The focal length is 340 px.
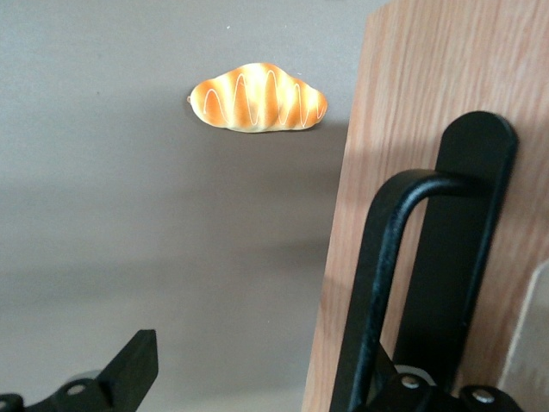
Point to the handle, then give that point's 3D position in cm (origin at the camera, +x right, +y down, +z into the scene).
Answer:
(383, 249), at (3.3, 1.3, 10.2)

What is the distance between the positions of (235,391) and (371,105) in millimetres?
387

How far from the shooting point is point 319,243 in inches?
15.54

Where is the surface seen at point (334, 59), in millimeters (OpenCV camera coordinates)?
(64, -154, 352)

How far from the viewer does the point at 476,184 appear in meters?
0.11

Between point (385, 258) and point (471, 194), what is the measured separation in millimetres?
38

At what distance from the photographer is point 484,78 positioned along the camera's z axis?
113 millimetres

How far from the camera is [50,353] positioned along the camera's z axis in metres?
0.34

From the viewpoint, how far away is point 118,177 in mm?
321

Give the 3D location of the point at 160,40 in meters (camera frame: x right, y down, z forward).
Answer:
(-0.103, -0.150, 0.306)

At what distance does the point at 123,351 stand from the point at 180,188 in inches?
9.03

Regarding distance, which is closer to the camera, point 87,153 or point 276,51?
point 87,153

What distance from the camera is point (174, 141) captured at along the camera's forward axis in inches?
12.90

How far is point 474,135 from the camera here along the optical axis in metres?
0.11

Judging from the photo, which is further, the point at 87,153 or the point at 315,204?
the point at 315,204

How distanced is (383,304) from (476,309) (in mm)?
35

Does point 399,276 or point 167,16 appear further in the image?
point 167,16

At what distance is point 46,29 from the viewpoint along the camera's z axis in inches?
11.10
